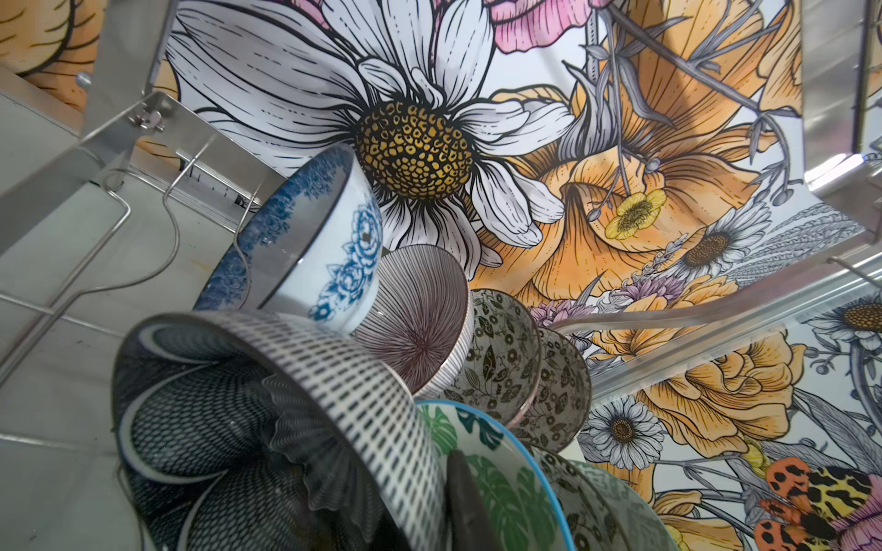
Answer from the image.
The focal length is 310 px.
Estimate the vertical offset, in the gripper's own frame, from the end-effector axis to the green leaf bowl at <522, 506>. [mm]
down by 43
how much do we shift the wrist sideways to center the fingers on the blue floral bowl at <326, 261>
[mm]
left by 38
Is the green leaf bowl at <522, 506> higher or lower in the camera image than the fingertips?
lower
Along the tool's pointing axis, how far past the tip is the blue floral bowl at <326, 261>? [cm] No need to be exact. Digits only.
5
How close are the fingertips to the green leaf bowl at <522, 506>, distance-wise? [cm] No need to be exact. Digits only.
6
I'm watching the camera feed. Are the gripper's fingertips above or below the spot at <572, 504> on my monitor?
above
